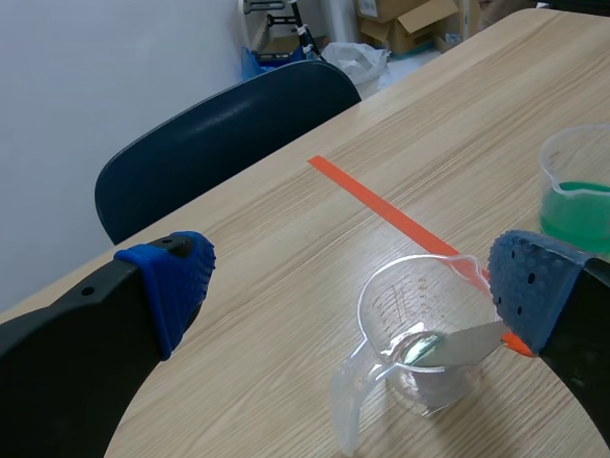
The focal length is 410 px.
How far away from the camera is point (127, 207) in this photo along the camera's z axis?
56.7 centimetres

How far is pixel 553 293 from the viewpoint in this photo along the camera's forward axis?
0.090 metres

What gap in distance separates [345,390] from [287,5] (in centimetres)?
221.3

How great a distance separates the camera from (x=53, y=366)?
7.0 centimetres

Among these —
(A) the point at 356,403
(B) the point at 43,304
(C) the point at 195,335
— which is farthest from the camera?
(B) the point at 43,304

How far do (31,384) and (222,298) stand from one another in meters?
0.381

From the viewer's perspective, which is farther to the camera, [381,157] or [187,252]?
[381,157]

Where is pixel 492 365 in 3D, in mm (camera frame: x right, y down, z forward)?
(148, 109, 316)

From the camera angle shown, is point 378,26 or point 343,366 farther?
point 378,26

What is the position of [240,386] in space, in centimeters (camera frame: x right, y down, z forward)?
(-5.7, 14.0, 36.3)

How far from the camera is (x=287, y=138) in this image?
648 mm

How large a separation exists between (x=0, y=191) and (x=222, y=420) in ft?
2.037

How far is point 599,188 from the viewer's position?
1.203ft

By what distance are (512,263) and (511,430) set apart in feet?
0.787

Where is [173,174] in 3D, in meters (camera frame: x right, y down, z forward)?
(-0.189, -0.078, 0.592)

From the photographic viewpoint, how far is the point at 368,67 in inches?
85.51

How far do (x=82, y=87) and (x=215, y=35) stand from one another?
3.087 ft

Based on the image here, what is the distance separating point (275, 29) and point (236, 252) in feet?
6.850

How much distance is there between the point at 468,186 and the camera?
0.458 metres

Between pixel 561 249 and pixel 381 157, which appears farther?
pixel 381 157

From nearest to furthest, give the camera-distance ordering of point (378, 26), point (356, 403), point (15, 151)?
point (356, 403)
point (15, 151)
point (378, 26)

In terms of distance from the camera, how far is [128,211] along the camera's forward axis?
56.8 cm

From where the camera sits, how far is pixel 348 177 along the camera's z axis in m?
0.525
